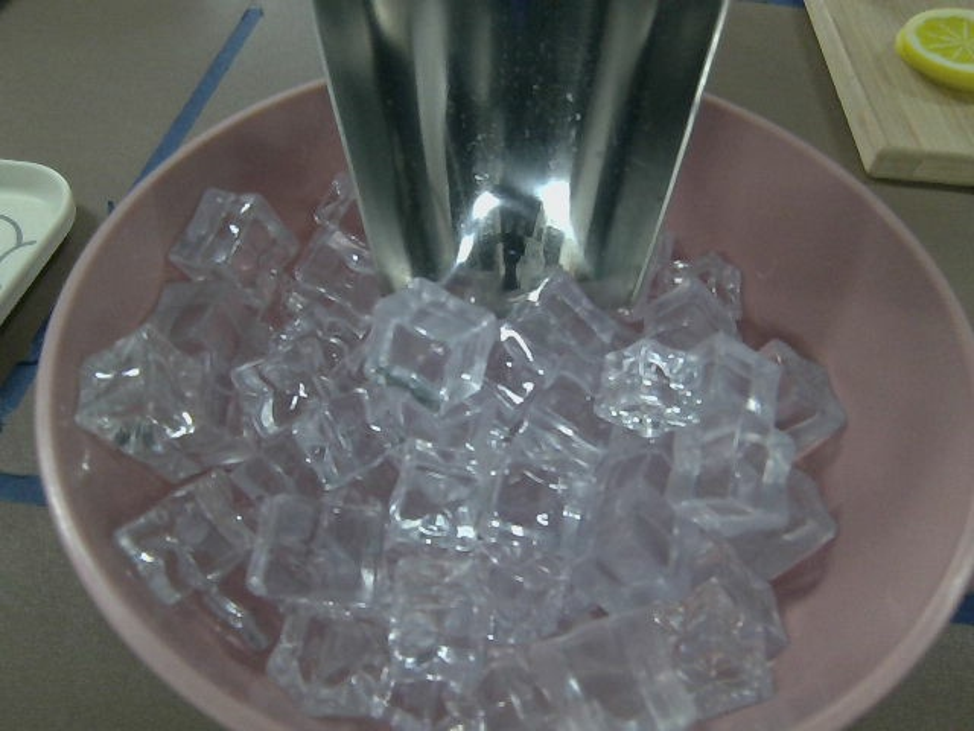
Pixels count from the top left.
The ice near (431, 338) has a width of 31 mm.
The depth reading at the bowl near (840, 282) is 198 mm.
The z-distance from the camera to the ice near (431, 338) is 182 mm.
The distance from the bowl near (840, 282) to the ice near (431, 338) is 115 mm.
